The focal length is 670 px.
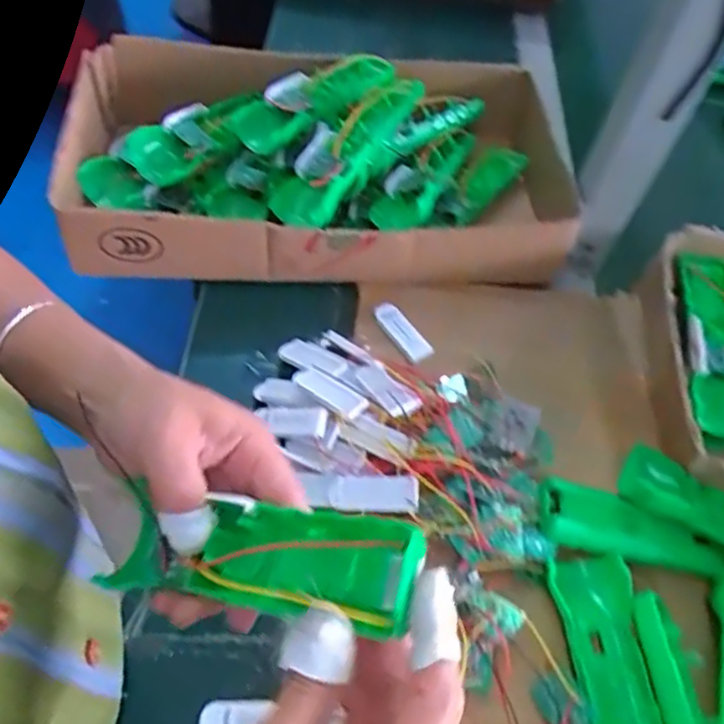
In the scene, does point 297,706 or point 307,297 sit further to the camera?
point 307,297

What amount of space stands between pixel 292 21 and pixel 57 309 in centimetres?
58.5

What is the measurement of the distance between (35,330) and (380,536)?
0.733 feet

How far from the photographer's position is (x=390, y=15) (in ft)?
2.785

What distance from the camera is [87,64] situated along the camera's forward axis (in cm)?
58.5

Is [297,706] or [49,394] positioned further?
[49,394]

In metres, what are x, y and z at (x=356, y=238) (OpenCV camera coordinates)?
(-0.004, -0.094, 0.512)

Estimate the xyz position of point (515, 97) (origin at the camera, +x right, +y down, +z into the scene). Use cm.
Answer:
(14.6, -25.0, 63.6)

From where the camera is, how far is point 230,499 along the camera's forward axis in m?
0.287

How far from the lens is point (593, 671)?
1.321 feet

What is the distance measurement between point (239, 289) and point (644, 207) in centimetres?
87.9

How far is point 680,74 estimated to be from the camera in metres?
0.955

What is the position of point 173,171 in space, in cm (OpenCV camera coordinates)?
(-15.2, -15.4, 54.4)

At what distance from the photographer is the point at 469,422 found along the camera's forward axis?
465 mm

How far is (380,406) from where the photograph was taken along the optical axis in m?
0.460

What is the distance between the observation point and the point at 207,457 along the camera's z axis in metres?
0.307

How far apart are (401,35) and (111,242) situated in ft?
1.723

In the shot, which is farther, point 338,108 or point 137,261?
point 338,108

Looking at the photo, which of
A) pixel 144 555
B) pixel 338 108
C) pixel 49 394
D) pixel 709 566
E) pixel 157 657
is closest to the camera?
pixel 144 555

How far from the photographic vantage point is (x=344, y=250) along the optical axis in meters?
0.530

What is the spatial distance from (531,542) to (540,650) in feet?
0.218

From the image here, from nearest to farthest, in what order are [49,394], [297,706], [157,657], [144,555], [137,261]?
[297,706], [144,555], [49,394], [157,657], [137,261]

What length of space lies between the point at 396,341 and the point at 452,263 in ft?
0.252
